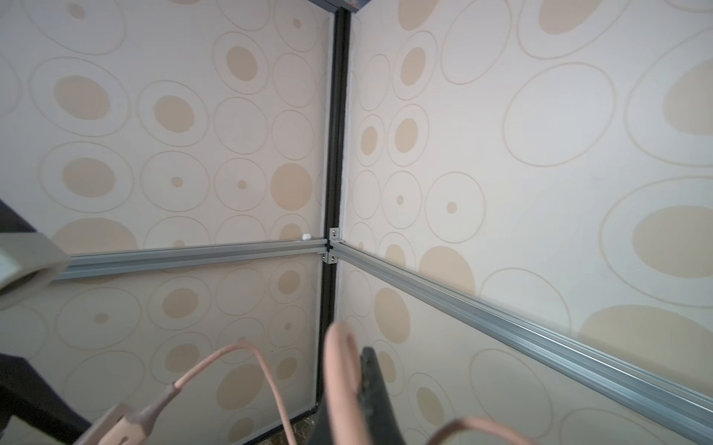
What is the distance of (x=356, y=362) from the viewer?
0.267ft

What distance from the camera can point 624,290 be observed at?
0.24 meters

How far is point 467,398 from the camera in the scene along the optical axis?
388 mm

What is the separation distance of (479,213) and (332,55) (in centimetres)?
49.7

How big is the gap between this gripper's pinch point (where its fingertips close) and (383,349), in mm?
495

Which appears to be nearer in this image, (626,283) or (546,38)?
(626,283)

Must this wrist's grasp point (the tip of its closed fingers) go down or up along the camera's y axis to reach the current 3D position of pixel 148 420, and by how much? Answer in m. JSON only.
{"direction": "down", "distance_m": 0.040}

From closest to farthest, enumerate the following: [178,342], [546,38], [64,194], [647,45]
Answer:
[647,45] < [546,38] < [64,194] < [178,342]

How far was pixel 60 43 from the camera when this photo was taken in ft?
1.17

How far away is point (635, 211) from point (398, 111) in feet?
1.17

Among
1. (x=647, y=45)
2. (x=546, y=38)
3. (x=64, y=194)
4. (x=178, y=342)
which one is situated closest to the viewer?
(x=647, y=45)

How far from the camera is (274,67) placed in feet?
1.75

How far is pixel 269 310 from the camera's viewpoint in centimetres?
60.7

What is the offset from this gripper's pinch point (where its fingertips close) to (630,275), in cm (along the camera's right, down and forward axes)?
(26.6, 0.0, 14.6)

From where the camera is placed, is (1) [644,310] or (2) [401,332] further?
(2) [401,332]

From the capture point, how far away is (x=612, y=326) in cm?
25.2

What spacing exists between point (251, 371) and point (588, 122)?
0.75 metres

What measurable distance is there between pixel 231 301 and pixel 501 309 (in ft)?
1.71

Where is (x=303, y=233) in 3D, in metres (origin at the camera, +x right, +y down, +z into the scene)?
(-0.134, 0.032, 0.632)

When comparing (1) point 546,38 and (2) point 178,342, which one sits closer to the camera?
(1) point 546,38

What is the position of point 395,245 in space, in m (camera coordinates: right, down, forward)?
(0.077, 0.047, 0.496)

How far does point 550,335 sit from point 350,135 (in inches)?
20.23

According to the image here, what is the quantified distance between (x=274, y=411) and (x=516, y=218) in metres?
0.72

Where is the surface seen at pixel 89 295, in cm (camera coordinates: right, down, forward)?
(-44.4, 11.7, 41.3)

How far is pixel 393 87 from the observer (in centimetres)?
48.7

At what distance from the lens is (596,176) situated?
0.26 m

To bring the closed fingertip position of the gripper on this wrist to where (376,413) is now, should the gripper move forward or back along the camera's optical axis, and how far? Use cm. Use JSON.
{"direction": "back", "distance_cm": 3.2}
